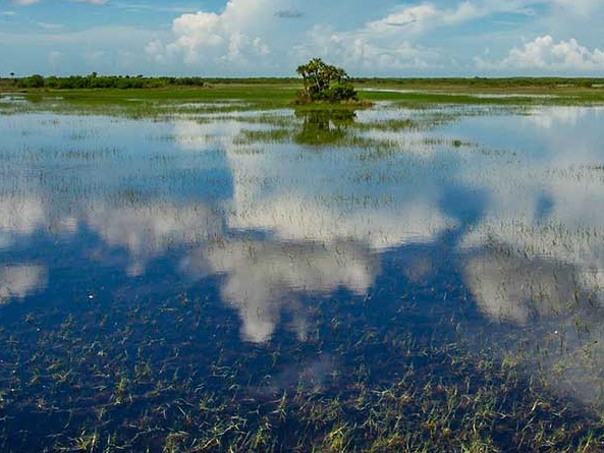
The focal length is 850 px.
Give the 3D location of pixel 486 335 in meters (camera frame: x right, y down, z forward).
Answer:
(2.55, 1.50, 11.45)

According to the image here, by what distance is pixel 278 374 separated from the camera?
1039 centimetres

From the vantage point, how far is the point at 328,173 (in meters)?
27.9

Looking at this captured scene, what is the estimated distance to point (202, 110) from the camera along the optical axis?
6645cm

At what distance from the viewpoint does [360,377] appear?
10166mm

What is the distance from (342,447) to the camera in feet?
27.3

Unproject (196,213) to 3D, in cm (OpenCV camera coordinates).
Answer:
(-247, -31, 2134)

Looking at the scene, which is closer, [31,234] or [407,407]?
[407,407]

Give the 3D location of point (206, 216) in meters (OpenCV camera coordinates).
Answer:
(-2.19, -0.24, 20.89)

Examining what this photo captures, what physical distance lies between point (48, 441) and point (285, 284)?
19.9 ft

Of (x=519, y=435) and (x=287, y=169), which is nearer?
(x=519, y=435)

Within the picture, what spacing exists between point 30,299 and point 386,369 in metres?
6.32

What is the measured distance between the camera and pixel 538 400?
9.18 meters

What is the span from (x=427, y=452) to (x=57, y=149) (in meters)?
31.8

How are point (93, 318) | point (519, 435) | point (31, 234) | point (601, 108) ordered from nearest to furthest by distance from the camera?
point (519, 435)
point (93, 318)
point (31, 234)
point (601, 108)

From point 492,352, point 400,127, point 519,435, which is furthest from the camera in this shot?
point 400,127

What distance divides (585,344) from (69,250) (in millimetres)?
10612

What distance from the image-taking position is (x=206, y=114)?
200ft

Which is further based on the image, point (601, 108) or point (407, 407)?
point (601, 108)

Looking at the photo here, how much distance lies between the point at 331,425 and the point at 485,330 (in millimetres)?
3626

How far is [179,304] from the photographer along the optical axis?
44.1 feet

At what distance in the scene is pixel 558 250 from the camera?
1622 centimetres

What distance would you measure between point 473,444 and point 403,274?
679cm
